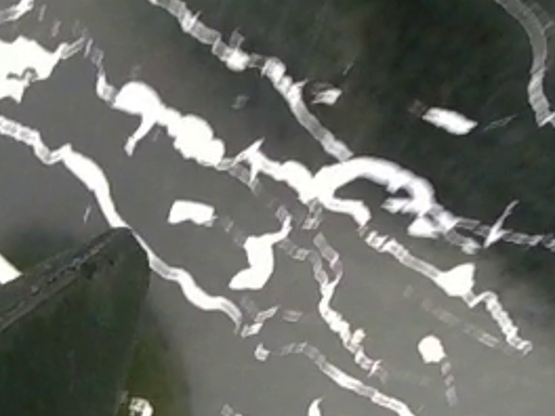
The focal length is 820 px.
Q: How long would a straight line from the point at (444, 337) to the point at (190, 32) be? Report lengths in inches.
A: About 3.7in
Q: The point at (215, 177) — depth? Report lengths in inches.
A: About 8.0in
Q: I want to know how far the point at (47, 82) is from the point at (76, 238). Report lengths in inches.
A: About 1.6in
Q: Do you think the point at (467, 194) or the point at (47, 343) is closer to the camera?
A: The point at (47, 343)
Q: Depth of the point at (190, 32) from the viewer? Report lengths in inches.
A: About 7.4in
